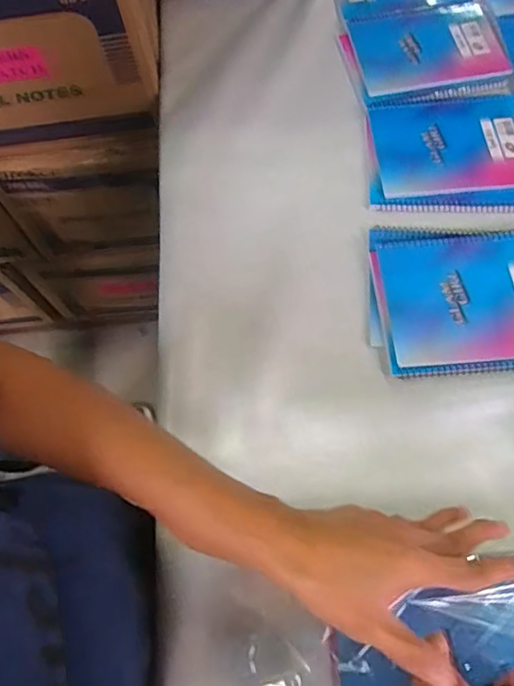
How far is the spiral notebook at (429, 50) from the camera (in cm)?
76.4
